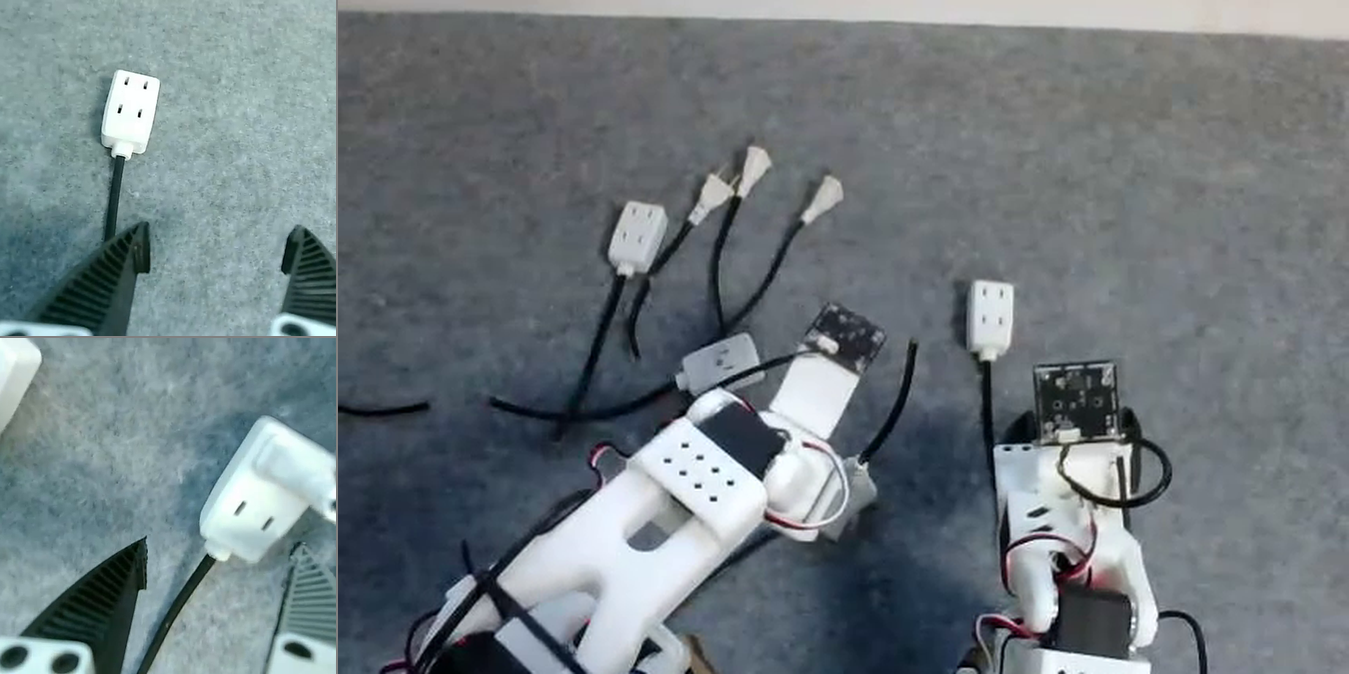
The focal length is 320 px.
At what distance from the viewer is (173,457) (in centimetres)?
15.4

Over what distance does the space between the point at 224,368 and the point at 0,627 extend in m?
0.193

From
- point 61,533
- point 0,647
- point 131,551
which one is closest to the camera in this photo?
point 0,647

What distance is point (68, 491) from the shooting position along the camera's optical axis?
164 mm

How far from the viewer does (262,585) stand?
168 millimetres

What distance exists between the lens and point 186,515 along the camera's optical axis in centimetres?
16.2

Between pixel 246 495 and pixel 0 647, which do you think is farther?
pixel 246 495

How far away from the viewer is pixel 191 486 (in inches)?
6.20

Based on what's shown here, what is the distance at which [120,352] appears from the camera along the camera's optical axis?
141 millimetres

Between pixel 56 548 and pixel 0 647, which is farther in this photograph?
pixel 56 548

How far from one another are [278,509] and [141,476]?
67 mm

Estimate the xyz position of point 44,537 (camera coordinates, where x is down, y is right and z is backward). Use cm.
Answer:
(1.7, -6.8, -17.3)

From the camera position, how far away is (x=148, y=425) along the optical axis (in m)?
0.151

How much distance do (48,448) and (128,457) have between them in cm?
4.0

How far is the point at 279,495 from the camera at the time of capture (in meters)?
0.134

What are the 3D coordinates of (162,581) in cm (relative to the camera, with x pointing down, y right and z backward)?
(4.1, -0.3, -17.4)

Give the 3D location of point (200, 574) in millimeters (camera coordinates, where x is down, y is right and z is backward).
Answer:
(36, 17, -165)

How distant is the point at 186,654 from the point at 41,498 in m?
0.121

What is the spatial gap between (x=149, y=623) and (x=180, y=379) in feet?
0.431

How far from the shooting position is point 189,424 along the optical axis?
0.489 ft

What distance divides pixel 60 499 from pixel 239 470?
0.305 ft

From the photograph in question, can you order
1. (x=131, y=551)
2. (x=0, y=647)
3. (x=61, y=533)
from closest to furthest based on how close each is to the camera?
(x=0, y=647), (x=131, y=551), (x=61, y=533)
